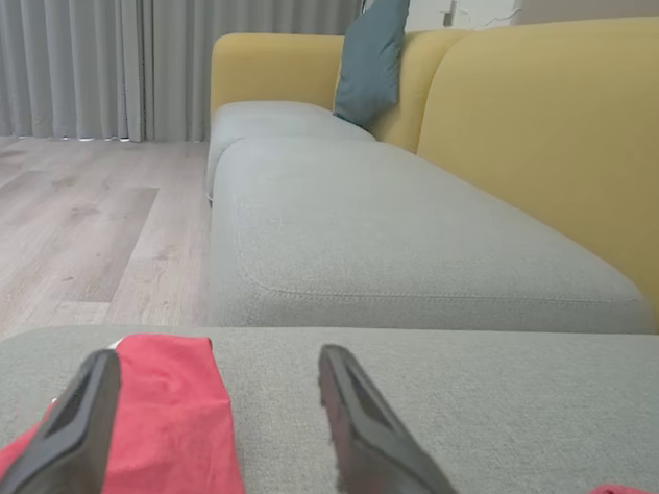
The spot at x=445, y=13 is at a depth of 2.373 m.
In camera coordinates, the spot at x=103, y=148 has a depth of 3.175 m.
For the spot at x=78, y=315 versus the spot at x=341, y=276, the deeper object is the spot at x=78, y=315.
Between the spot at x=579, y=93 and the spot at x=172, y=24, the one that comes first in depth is the spot at x=579, y=93.
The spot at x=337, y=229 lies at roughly 0.762 m from the camera.
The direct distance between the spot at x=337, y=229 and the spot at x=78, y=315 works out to 0.743 m.
